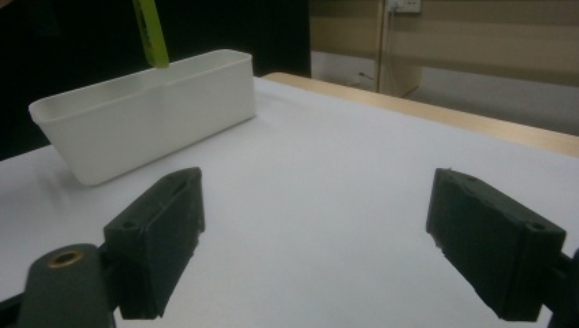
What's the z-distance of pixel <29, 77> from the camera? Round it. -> 73 cm
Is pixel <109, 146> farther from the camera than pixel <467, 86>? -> Nope
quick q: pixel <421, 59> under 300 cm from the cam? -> Yep
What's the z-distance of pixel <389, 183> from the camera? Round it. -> 31 cm
